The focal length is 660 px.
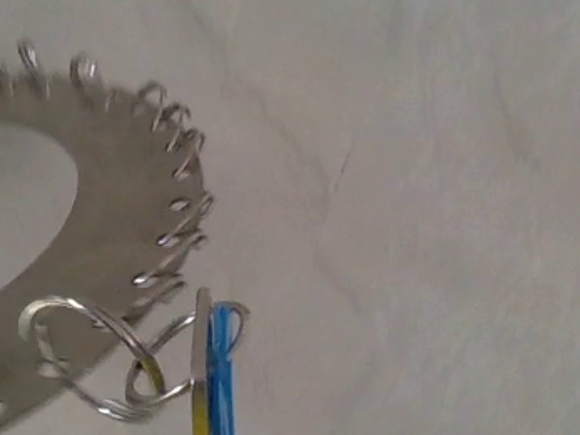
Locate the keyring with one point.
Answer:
(104, 360)

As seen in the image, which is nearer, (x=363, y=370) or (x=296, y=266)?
(x=296, y=266)

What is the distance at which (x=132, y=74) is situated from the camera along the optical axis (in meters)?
0.232

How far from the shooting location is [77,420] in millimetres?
227

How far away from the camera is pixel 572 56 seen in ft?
1.265

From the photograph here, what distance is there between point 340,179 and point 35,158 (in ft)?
0.434

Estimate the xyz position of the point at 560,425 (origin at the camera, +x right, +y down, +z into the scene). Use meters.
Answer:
(0.164, 0.128, 0.413)

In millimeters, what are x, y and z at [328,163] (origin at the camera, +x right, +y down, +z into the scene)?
(16, -23, 288)

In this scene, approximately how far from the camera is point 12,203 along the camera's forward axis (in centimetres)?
20.9

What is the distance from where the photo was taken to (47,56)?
8.39 inches

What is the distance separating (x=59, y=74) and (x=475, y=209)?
0.722 feet

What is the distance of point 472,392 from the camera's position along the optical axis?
36.0 cm

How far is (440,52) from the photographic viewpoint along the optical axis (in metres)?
0.323

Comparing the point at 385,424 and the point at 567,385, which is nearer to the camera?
the point at 385,424

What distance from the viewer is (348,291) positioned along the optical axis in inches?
11.84

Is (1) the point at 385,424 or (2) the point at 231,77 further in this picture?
(1) the point at 385,424

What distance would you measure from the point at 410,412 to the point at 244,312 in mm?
127

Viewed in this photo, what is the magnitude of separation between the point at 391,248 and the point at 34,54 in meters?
0.181
